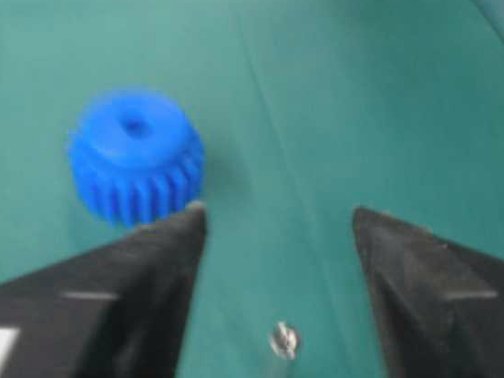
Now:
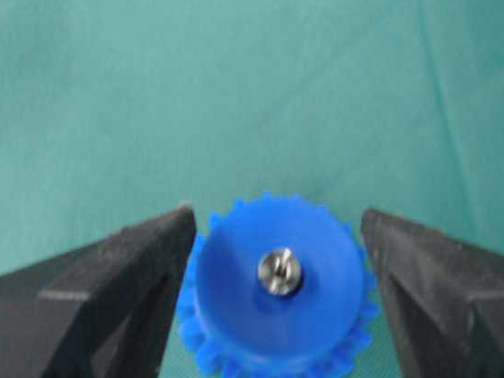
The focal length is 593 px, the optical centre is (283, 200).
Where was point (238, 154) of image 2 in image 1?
hidden
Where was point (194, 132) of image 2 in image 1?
[87, 92]
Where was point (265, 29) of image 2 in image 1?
[135, 38]
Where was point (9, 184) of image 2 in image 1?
out of view
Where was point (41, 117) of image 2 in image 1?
out of view
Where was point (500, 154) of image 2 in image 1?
[292, 96]
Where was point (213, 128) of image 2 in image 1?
[100, 89]
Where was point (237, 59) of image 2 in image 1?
[116, 54]
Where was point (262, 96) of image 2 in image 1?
[133, 72]
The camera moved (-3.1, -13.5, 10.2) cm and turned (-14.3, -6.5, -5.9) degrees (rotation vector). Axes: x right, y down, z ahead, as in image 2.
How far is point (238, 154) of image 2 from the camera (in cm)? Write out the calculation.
In image 1: hidden, so can't triangulate
Depth ≈ 23.3 cm
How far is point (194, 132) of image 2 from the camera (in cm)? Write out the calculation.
In image 1: (87, 92)
Lens distortion: small
With the camera's turn undone = (87, 92) rotated by (14.3, 6.5, 5.9) degrees = (167, -83)
Shift in y = -83 − 132 = -215 px
Pixels from centre = -83 − 200 = -283 px
Depth = (focal length × move down − pixels from centre × move ahead) ÷ shift = (593 × (-13.5) − (-283) × 10.2) ÷ (-215) = (-8005.5 − (-2886.6)) ÷ (-215) = -5118.9 ÷ (-215) = 23.8 cm
